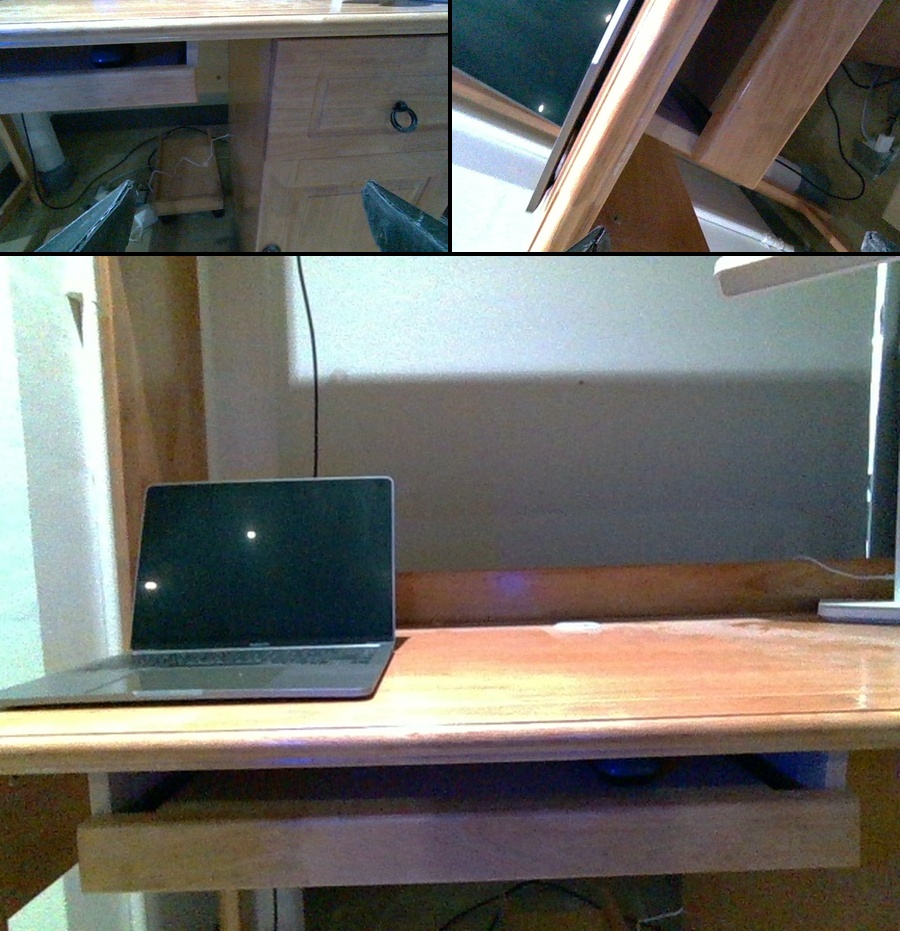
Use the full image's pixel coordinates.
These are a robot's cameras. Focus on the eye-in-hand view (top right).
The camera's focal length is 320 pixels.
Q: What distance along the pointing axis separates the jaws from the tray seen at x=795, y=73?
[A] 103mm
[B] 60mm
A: A
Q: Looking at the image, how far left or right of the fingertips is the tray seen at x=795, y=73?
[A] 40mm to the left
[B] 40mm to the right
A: B
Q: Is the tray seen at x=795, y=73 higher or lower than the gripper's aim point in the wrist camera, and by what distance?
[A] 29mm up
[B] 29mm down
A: A
